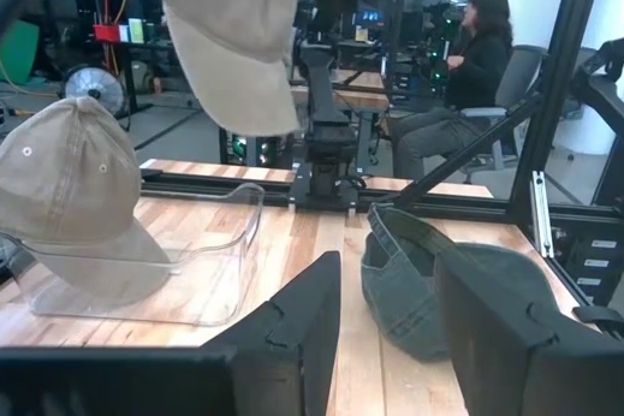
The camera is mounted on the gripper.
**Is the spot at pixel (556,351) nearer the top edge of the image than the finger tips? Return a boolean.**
False

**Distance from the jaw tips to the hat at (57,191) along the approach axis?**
24.8 centimetres

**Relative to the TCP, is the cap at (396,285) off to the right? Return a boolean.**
True

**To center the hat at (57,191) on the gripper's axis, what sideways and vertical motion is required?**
29.3 centimetres to the left, then 5.9 centimetres down

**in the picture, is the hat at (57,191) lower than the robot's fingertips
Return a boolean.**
False

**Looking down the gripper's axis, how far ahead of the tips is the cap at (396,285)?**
24.2 centimetres

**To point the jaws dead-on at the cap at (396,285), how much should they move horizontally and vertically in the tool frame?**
3.0 centimetres to the right, then 15.5 centimetres down

